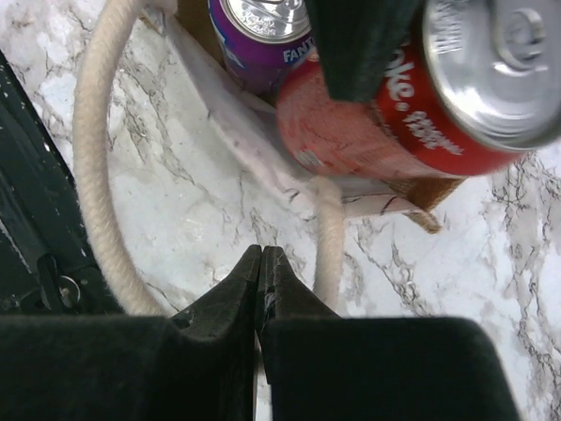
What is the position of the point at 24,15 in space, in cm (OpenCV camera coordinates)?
(-19.1, -14.5, 27.1)

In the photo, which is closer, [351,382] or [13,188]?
[351,382]

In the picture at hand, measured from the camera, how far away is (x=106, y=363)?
32 mm

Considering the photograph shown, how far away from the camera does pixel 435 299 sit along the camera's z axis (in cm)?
32.3

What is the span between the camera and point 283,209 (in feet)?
1.00

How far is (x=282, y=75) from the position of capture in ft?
0.68

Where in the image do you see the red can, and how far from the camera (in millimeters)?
(420, 92), 87 millimeters

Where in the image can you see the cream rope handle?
[96,167]

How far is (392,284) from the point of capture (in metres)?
0.32

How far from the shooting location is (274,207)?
0.994 feet

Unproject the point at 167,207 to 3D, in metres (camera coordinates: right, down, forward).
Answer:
(-0.091, -0.003, 0.297)

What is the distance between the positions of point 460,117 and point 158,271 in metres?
0.27

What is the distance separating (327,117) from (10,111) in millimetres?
273

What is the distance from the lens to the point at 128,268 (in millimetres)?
122

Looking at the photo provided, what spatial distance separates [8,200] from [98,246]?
0.756ft

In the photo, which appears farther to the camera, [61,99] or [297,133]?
[61,99]

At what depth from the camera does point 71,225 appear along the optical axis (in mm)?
294

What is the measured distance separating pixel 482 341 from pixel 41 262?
32.9 cm
